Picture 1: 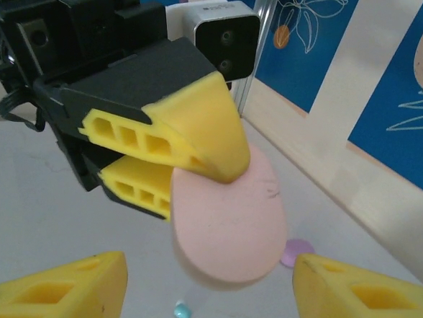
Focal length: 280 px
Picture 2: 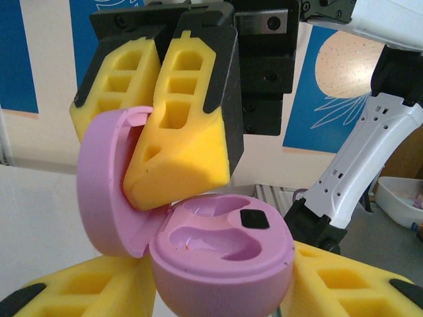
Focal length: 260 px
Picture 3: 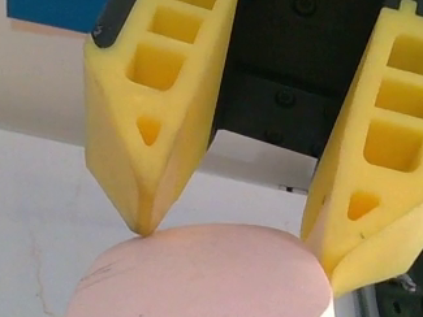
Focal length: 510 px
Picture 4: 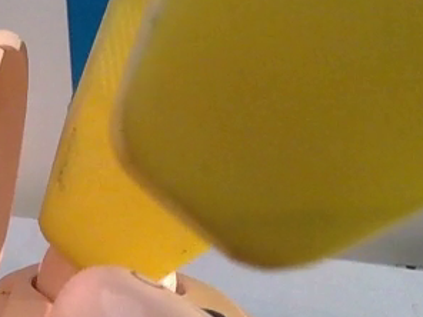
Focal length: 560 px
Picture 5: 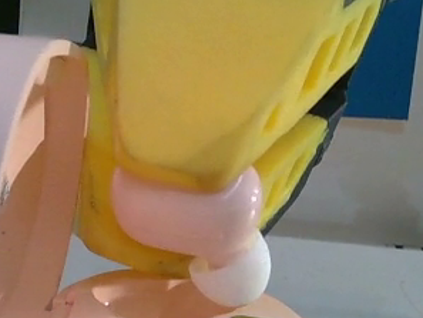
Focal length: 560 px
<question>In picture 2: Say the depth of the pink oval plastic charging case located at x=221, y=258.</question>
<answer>approx. 0.065 metres</answer>
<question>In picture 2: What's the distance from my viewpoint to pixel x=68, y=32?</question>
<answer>approx. 0.597 metres</answer>
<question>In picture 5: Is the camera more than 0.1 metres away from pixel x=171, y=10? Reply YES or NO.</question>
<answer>NO</answer>
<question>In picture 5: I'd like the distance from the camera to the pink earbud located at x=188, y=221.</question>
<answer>approx. 0.071 metres</answer>
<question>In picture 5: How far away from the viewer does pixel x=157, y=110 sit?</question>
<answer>approx. 0.070 metres</answer>
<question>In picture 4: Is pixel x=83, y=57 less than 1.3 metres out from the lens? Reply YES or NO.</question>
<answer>YES</answer>
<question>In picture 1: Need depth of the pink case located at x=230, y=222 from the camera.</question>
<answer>approx. 0.091 metres</answer>
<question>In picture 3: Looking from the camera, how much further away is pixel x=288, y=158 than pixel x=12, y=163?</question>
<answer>approx. 0.118 metres</answer>
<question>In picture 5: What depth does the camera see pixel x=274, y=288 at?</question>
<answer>approx. 0.564 metres</answer>
